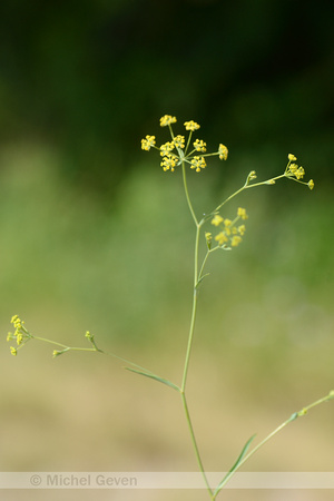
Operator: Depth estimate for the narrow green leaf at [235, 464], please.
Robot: approx. 27.3cm
